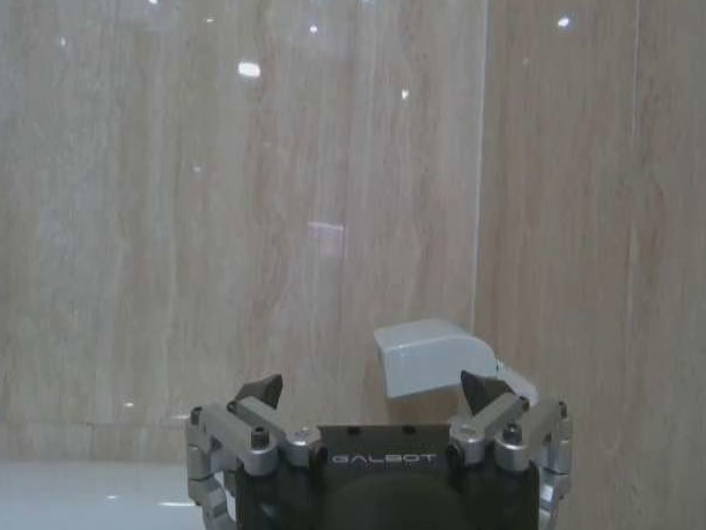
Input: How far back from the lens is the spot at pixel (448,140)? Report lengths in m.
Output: 0.439 meters
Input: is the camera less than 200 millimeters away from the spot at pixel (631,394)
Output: no
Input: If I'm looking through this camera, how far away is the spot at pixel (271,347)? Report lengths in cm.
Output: 39.8 centimeters
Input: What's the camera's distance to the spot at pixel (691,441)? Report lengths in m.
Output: 0.204 meters
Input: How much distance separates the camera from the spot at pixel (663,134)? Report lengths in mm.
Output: 231 millimeters
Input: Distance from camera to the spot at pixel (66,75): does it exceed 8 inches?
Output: yes
